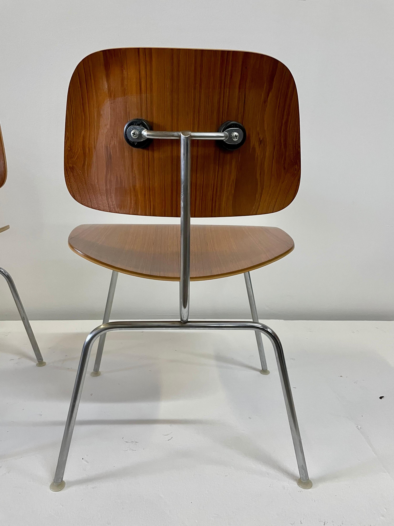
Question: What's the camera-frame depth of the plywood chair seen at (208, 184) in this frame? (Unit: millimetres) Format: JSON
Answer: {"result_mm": 991}

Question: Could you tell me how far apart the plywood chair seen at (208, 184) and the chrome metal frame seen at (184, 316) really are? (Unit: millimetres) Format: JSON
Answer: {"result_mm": 276}

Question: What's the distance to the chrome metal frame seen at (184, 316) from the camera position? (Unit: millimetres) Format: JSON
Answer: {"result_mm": 1085}

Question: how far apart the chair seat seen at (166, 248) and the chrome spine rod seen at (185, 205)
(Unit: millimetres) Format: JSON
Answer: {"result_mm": 264}

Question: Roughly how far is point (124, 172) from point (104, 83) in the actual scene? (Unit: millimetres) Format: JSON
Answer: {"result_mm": 159}

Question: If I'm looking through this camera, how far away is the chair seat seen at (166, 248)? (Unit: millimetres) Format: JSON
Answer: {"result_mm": 1212}

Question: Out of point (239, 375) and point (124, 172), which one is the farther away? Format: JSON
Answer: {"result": "point (239, 375)"}

